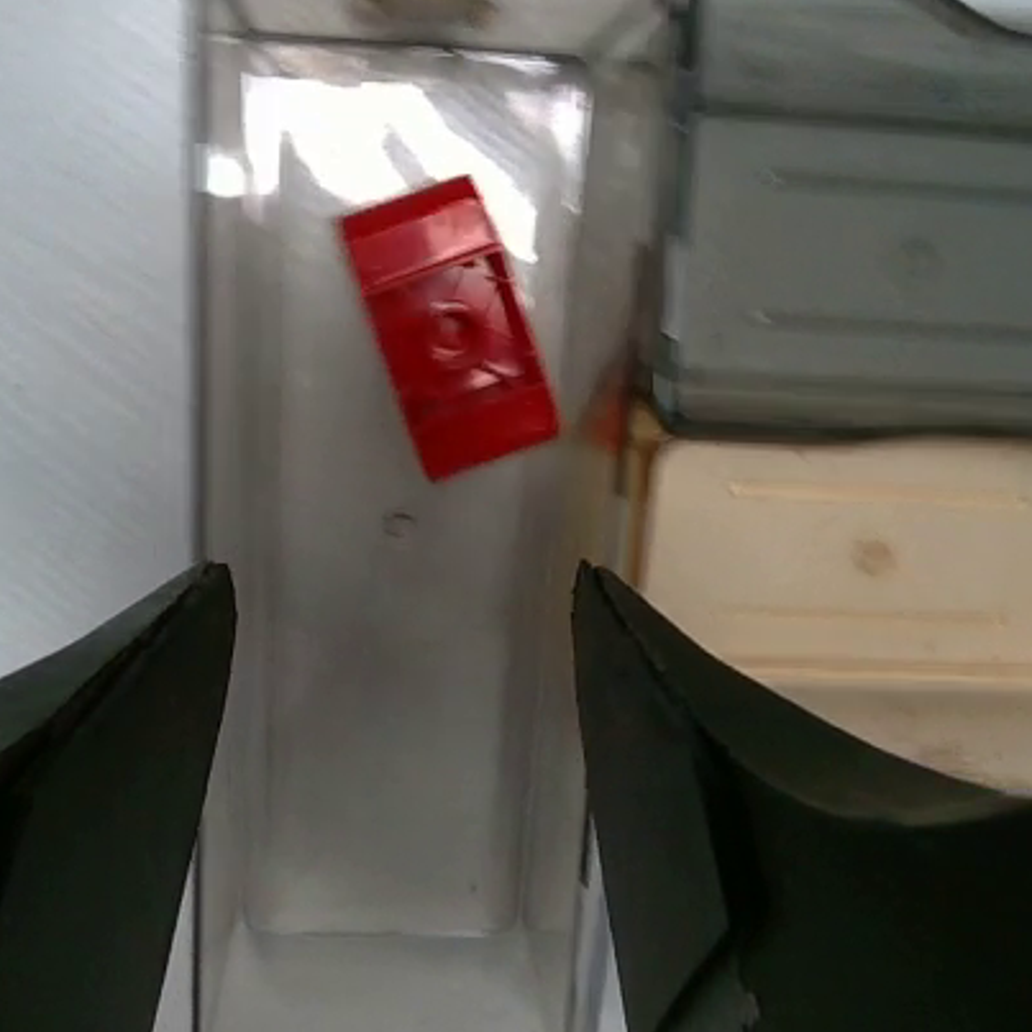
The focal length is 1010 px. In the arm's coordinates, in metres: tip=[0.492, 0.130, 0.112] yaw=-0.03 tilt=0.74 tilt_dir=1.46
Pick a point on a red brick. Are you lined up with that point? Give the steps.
Red brick: at (449, 326)
Spot straight below the gripper: (389, 487)
Offset right in the image ≈ 0.013 m
Offset up in the image ≈ 0.038 m
Image right, in the arm's axes = (cos(yaw), sin(yaw)) = (cos(-0.03), sin(-0.03)) = (1.000, -0.030)
Image up, in the arm's axes = (-sin(yaw), cos(yaw)) = (0.030, 1.000)
Move = offset right × image right + offset up × image up = 0.013 × (1.000, -0.030) + 0.038 × (0.030, 1.000) = (0.014, 0.038) m
Target = tip + move = (0.492, 0.130) + (0.014, 0.038) = (0.506, 0.168) m
Length of the move = √(0.014² + 0.038²) = 0.040 m
Lined up (within 0.02 m)? 0.040 ≥ 0.02, so no
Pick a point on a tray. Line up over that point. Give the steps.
Tray: at (636, 462)
Spot straight below the gripper: (389, 487)
Offset right in the image ≈ 0.043 m
Offset up in the image ≈ 0.015 m
Image right, in the arm's axes = (cos(yaw), sin(yaw)) = (cos(-0.03), sin(-0.03)) = (1.000, -0.030)
Image up, in the arm's axes = (-sin(yaw), cos(yaw)) = (0.030, 1.000)
Move = offset right × image right + offset up × image up = 0.043 × (1.000, -0.030) + 0.015 × (0.030, 1.000) = (0.043, 0.014) m
Target = tip + move = (0.492, 0.130) + (0.043, 0.014) = (0.535, 0.144) m
Length of the move = √(0.043² + 0.014²) = 0.045 m
Lined up already (within 0.02 m)? 0.045 ≥ 0.02, so no
